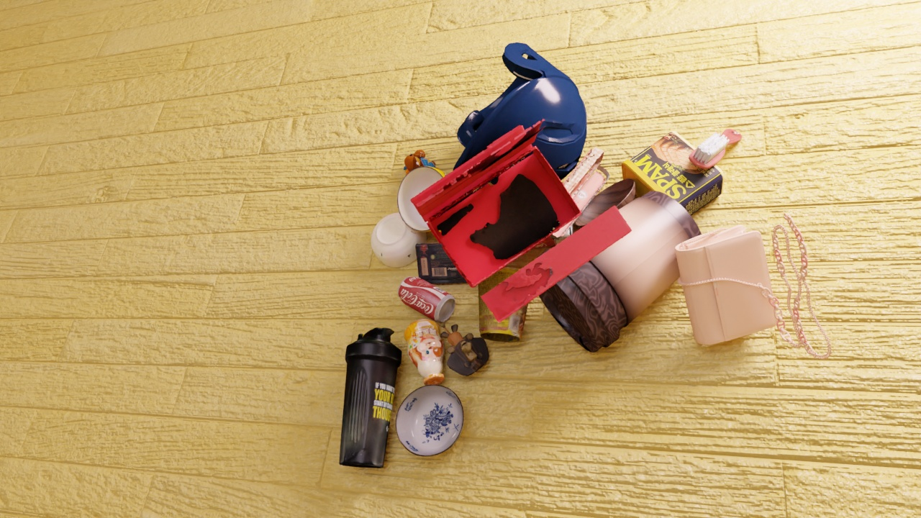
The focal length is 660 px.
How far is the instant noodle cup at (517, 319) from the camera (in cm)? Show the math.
Edge pixels: (505, 267), (507, 342)
Physical size ~ 12.3 cm
Apparent size = sqrt((507 - 505)**2 + (342 - 267)**2) = 75 px
Distance = focal length * physical size / apparent size = 660 * 12.3 / 75 = 108.2 cm
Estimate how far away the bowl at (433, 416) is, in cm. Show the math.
Edge pixels: (429, 384), (429, 456)
Physical size ~ 11.3 cm
Apparent size = 456 - 384 = 72 px
Distance = focal length * physical size / apparent size = 660 * 11.3 / 72 = 103.6 cm
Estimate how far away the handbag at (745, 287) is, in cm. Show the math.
Edge pixels: (785, 213), (823, 358)
Physical size ~ 20.4 cm
Apparent size = sqrt((823 - 785)**2 + (358 - 213)**2) = 150 px
Distance = focal length * physical size / apparent size = 660 * 20.4 / 150 = 89.8 cm
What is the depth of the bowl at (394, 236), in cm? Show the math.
Edge pixels: (375, 226), (415, 260)
Physical size ~ 9.9 cm
Apparent size = sqrt((415 - 375)**2 + (260 - 226)**2) = 52 px
Distance = focal length * physical size / apparent size = 660 * 9.9 / 52 = 125.7 cm
